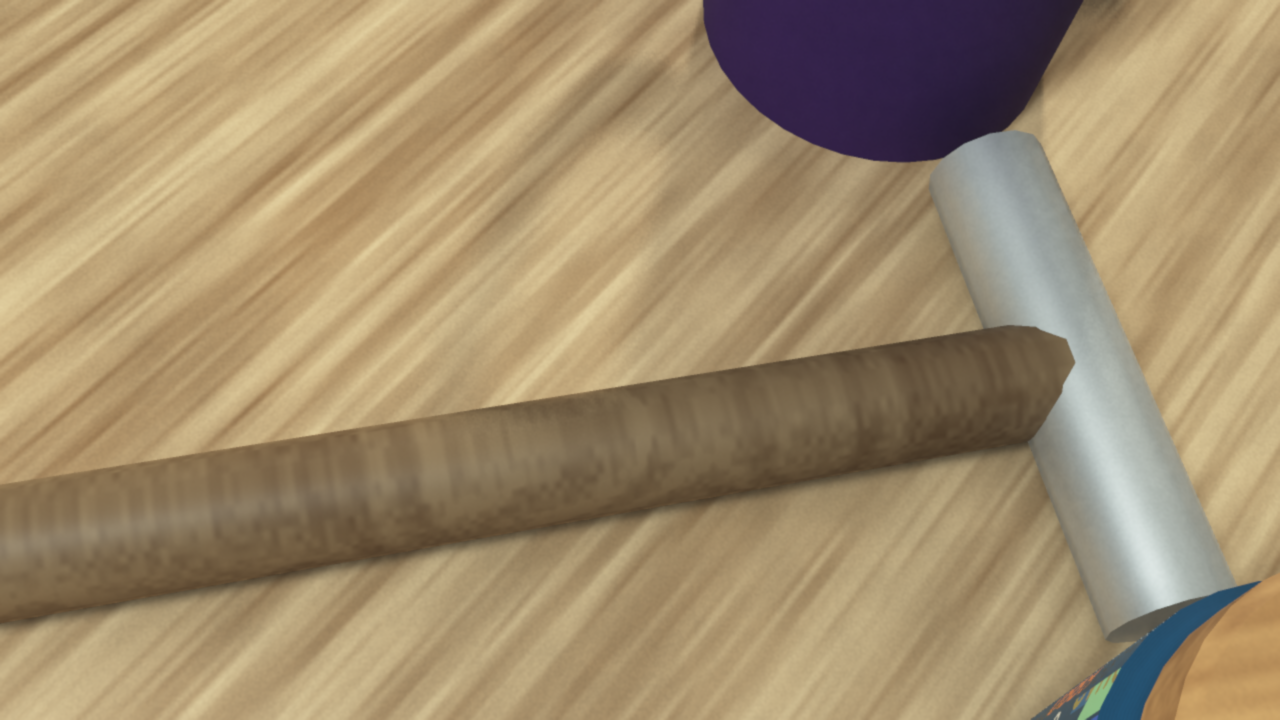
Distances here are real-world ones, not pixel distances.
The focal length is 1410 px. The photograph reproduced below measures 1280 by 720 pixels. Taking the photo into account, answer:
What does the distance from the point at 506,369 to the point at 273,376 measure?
0.160ft

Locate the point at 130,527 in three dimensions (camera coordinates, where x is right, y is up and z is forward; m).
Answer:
(-0.091, -0.030, 0.250)

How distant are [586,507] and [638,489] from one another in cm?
1.1

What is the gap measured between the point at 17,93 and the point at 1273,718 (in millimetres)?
288

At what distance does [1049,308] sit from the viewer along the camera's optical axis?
29.3 cm

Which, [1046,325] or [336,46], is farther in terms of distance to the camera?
[336,46]

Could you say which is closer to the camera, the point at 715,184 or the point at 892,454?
the point at 892,454

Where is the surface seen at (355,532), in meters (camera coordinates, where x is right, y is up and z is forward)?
(-0.052, -0.032, 0.259)

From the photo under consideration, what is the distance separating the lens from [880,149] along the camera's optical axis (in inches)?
13.19

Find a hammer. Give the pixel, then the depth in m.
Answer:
[689,443], 0.271 m

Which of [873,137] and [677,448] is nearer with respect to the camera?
[677,448]

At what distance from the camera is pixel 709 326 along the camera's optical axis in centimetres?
31.2

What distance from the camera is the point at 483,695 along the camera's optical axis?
0.267m

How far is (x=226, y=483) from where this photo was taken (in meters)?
0.255

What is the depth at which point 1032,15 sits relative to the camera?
301 mm

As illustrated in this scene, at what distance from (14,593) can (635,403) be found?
0.117m

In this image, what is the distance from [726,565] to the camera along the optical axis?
28.5cm

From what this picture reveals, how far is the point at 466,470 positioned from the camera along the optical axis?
0.860 feet
